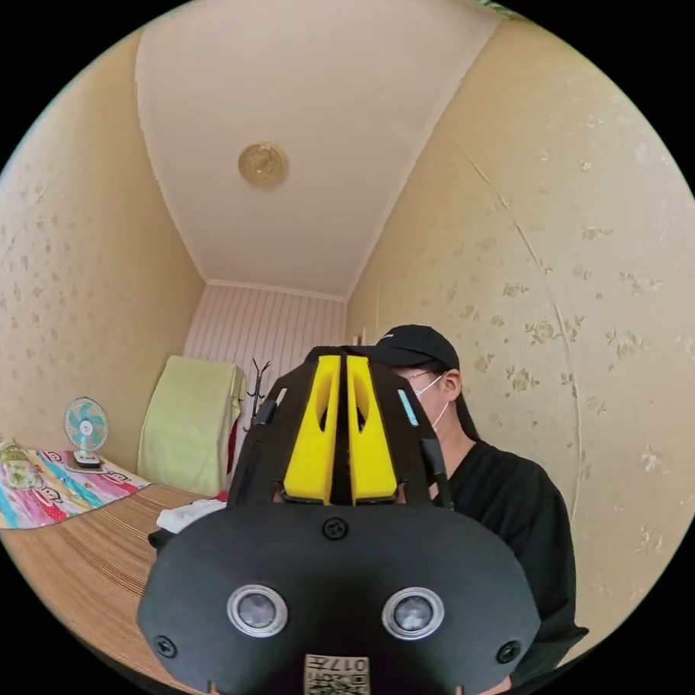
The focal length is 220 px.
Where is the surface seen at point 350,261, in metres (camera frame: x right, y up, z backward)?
(0.044, 1.091, -2.650)

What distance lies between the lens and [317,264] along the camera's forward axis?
2.714 metres

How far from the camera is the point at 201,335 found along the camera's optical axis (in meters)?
2.670

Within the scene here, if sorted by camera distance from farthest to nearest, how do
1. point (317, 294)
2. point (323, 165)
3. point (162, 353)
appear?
point (317, 294) → point (162, 353) → point (323, 165)

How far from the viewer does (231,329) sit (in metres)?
2.794

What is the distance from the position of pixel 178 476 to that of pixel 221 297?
8.181ft

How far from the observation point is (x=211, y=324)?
2.754 metres

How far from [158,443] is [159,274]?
77.33 inches

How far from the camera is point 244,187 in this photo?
172.2cm

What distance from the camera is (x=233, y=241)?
232.7cm

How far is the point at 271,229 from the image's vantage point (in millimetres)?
2211

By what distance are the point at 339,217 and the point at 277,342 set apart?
5.788 ft

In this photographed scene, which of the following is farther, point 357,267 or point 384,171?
point 357,267

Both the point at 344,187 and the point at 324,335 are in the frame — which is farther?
the point at 324,335

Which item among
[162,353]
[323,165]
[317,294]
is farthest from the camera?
[317,294]

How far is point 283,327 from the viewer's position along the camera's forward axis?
2.961 metres

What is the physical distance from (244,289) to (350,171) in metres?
2.244

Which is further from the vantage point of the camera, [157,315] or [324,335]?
[324,335]

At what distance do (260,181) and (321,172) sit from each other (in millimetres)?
619

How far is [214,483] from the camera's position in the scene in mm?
1833

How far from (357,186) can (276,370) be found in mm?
2327

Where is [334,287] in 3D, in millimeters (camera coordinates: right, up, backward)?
(-196, 879, -3095)

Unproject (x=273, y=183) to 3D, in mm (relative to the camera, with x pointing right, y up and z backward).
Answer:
(-721, 1621, -1714)
